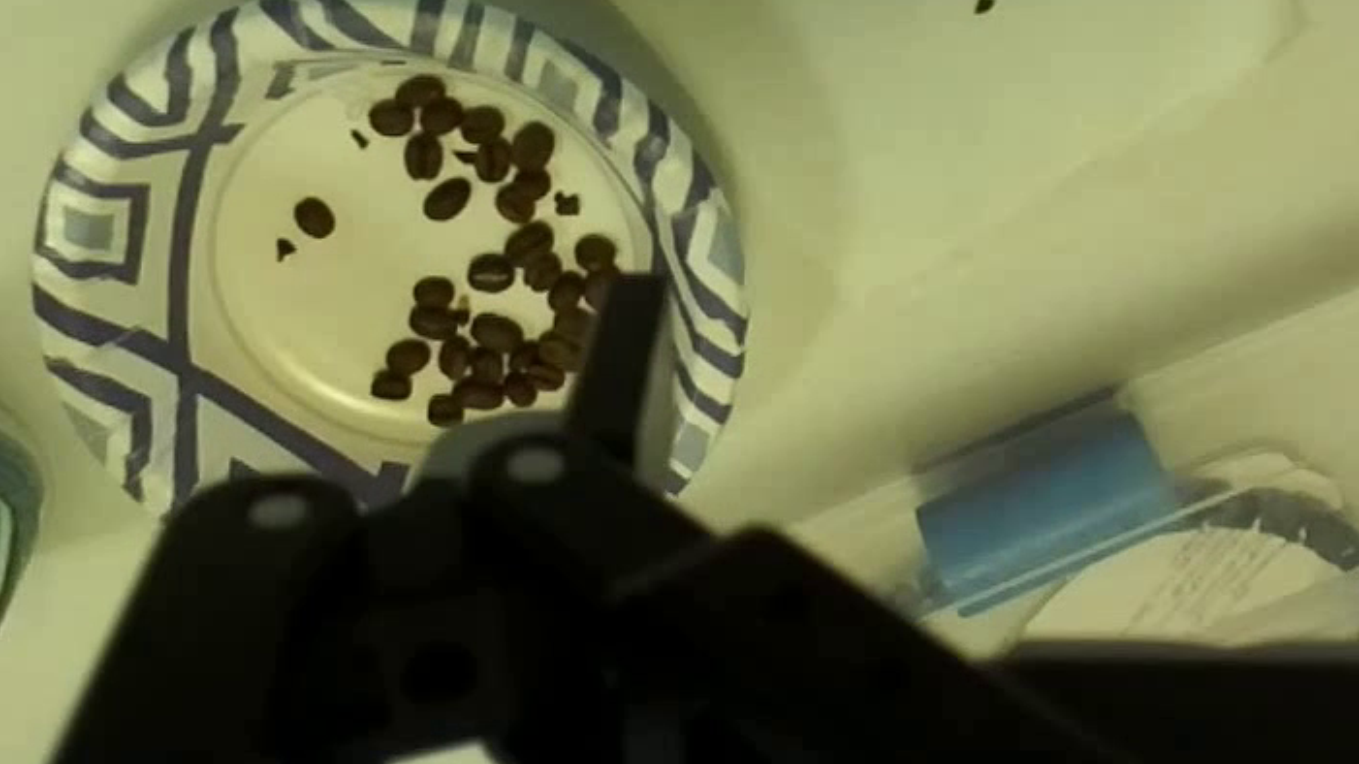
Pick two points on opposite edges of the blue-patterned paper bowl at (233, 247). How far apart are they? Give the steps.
True size ≈ 14.4 cm
Opposite edges: (33, 260), (734, 227)
Size in the image = sqrt((734 - 33)^2 + (260 - 227)^2) = 702 px
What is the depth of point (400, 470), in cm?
34.7
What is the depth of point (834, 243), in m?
0.34
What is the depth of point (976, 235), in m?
0.35
